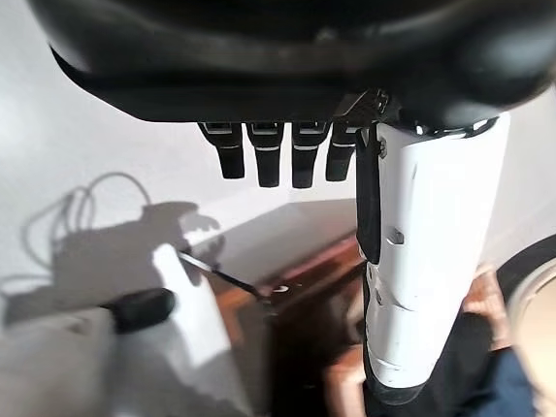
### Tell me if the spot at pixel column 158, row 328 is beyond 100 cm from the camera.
no

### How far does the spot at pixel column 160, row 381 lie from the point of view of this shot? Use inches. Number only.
23

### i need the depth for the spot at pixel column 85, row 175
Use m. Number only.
0.55

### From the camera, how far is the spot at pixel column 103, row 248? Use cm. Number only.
55

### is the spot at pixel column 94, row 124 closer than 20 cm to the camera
no

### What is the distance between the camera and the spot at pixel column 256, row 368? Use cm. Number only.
65

